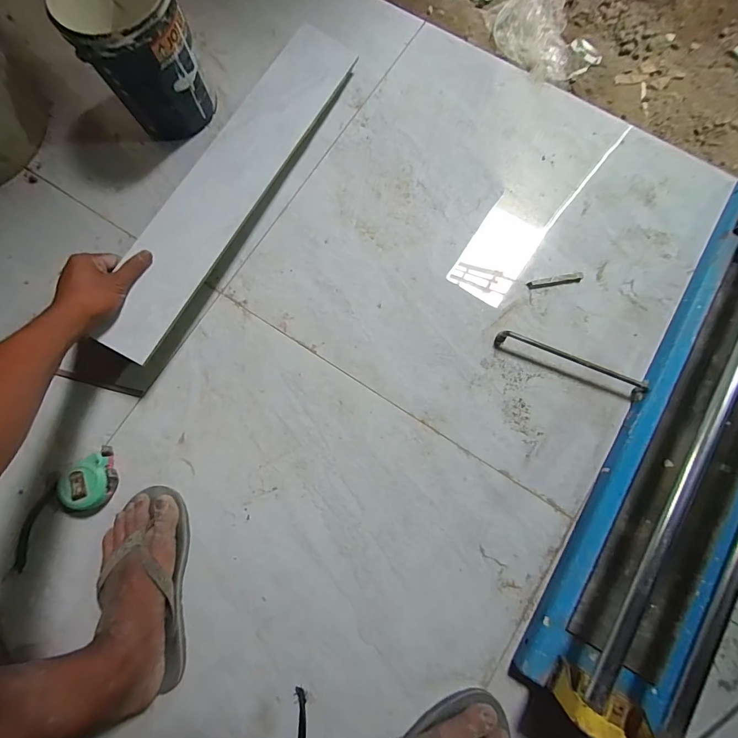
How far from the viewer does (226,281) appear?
0.580m

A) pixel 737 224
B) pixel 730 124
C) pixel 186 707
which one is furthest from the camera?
pixel 730 124

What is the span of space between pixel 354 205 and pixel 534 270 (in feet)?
0.980

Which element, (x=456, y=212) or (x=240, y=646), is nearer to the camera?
(x=240, y=646)

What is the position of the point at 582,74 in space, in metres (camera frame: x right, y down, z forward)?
(0.418, -0.578, 0.738)

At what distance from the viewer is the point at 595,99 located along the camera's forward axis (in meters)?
0.729

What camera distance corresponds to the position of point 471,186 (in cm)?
60.9

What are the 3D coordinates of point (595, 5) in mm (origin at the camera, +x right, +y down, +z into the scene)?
(464, -743, 770)

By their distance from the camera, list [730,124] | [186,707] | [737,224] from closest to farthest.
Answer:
[186,707] < [737,224] < [730,124]

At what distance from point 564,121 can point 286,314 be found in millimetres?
569

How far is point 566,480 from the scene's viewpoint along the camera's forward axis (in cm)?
51.7

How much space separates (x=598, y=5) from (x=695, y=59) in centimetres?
22.2

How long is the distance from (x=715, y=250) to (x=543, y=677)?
0.650 metres

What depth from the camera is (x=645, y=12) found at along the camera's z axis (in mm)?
767

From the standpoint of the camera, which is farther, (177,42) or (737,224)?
(737,224)

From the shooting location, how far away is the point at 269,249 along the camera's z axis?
1.933ft

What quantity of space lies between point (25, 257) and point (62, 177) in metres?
0.146

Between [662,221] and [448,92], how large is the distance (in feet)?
1.347

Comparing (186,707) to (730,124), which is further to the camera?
(730,124)

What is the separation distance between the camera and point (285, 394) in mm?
547

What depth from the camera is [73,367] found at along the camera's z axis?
0.553 m

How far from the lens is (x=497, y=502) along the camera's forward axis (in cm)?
51.1

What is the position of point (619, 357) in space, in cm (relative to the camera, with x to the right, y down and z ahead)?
(36.6, -1.7, 55.1)
